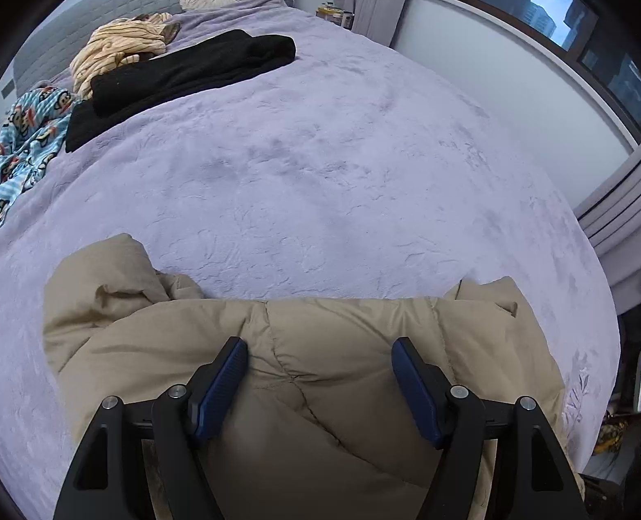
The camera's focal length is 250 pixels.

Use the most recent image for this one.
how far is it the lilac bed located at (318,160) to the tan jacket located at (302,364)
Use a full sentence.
Measured in 3D, the distance from the lilac bed located at (318,160) to the tan jacket located at (302,364) is 213 mm.
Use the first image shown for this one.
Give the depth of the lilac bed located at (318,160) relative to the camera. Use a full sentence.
The picture puts the lilac bed located at (318,160) at a depth of 257 mm.
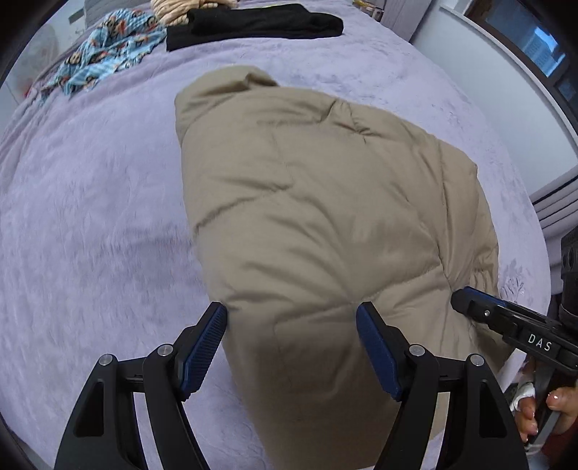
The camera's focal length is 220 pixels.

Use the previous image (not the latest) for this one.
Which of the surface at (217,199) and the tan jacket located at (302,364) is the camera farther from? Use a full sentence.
Out of the surface at (217,199) and the tan jacket located at (302,364), the one further from the camera is the surface at (217,199).
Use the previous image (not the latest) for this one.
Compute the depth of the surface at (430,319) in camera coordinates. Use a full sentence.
The surface at (430,319) sits 134 mm from the camera.
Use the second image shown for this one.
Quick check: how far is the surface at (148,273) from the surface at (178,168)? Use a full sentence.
The distance of the surface at (148,273) from the surface at (178,168) is about 122 mm.
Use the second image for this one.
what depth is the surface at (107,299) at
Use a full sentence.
Judging by eye, the surface at (107,299) is 175 mm from the camera.
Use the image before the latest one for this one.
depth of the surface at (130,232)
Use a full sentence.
The camera depth at the surface at (130,232) is 201 mm.
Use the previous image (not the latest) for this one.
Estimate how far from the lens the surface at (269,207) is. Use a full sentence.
The surface at (269,207) lies at roughly 227 mm from the camera.
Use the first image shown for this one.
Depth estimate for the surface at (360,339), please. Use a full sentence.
The range from the camera to the surface at (360,339) is 123 mm.
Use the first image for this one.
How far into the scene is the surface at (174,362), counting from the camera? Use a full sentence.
The camera's distance to the surface at (174,362) comes out to 105 mm.
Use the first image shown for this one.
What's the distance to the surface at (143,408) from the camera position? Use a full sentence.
The surface at (143,408) lies at roughly 61 mm from the camera.
